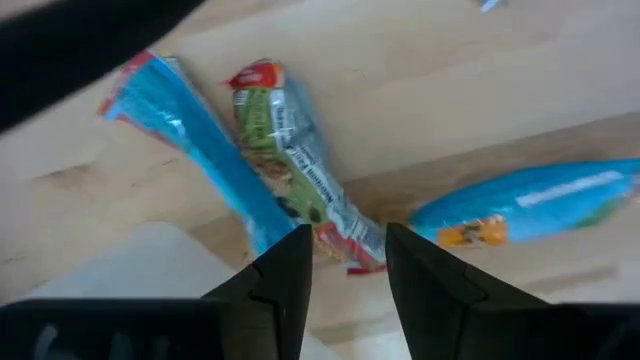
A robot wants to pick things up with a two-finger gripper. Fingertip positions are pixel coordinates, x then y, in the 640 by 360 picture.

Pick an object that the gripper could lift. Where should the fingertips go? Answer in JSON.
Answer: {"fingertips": [[204, 188], [346, 119]]}

